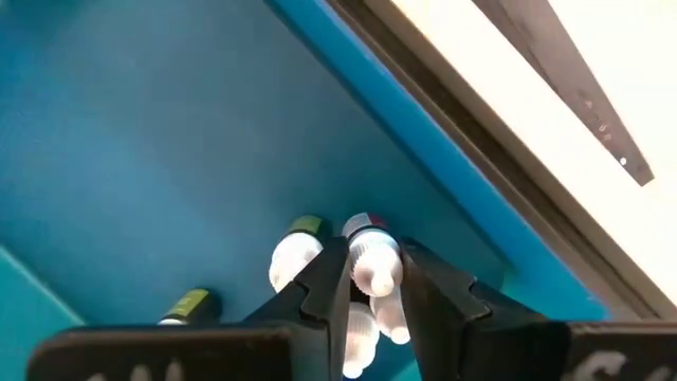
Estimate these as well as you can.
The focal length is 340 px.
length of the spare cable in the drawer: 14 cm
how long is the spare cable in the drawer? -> the spare cable is 14 cm long.
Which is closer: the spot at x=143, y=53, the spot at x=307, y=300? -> the spot at x=307, y=300
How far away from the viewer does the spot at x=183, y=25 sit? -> 13.4 centimetres
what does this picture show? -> it shows a dark gripper reaching into a blue container that holds several small bottles with white caps.
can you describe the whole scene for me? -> a dark two-fingered gripper is reaching down into a blue container, with a cluster of small white-capped bottles around its fingertips. another small dark item with a yellow-green label lies off to the left. outside the container there's a bright white area with a flat, dark, tapered strip on it.
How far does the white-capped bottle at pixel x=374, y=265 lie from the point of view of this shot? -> 9.5 centimetres
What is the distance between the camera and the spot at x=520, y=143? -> 11.7 centimetres
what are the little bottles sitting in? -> they're in a blue container with a smooth, flat bottom.
